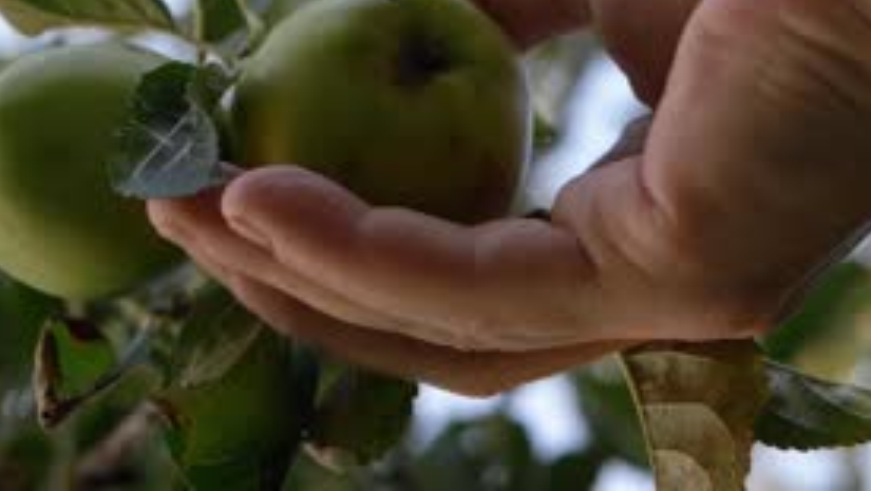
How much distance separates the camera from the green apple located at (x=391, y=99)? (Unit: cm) 61.9 centimetres
